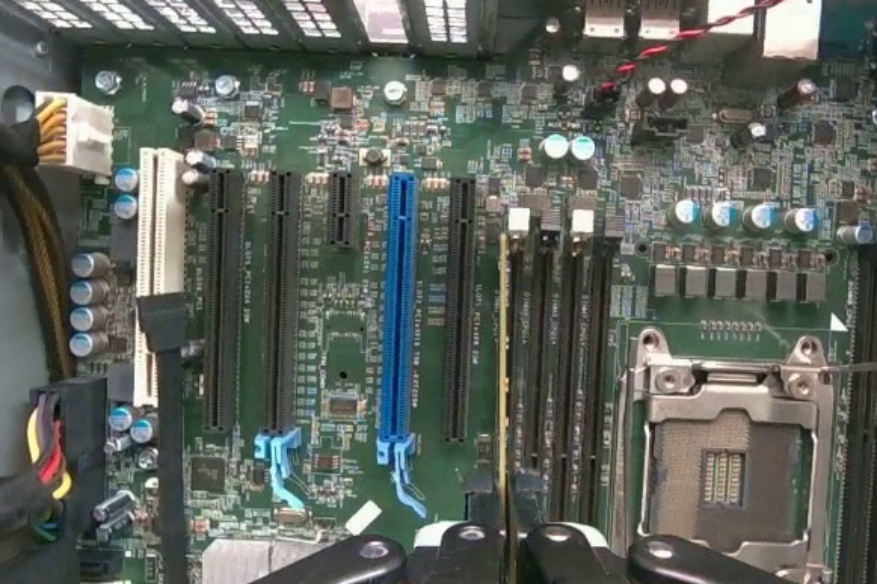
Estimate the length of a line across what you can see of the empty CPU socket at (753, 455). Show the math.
Real size ~ 6.6 cm
Endpoints: (646, 450), (828, 459)
Size in pixels = sqrt((828 - 646)**2 + (459 - 450)**2) = 182 px
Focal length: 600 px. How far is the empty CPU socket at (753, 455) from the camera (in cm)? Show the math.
Distance = focal length * real size / size in pixels = 600 * 6.6 / 182 = 21.8 cm
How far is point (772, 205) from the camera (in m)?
0.207
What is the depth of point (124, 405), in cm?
20.7
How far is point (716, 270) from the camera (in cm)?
20.3
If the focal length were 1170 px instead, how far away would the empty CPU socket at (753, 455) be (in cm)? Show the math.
Distance = focal length * real size / size in pixels = 1170 * 6.6 / 182 = 42.4 cm
